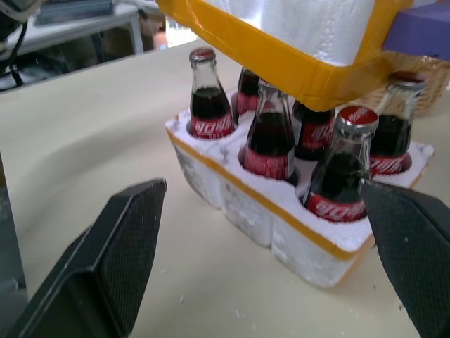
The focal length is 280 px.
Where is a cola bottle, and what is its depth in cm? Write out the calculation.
Position in the image: (391, 140)
Opposite edges: (387, 173), (405, 72)
Span in the image = sqrt((405 - 387)**2 + (173 - 72)**2) = 103 px
True span ~ 9.4 cm
Distance from the camera = focal length * true span / span in the image = 280 * 9.4 / 103 = 25.6 cm
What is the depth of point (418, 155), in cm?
28.3
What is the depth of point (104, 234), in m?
0.063
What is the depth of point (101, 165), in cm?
44.4
